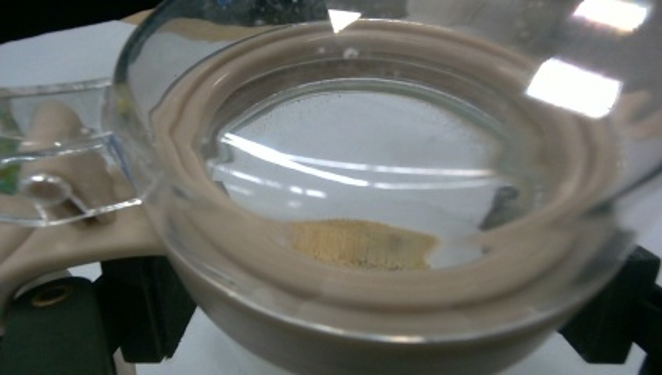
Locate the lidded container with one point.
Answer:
(375, 235)

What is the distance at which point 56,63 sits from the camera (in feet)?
1.20

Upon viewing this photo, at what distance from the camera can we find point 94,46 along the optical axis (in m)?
0.39

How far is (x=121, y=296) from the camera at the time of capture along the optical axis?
0.207 ft

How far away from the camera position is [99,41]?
39.7cm

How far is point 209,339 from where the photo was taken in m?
0.13

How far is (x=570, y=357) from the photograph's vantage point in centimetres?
10.2

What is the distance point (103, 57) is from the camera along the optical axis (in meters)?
0.36
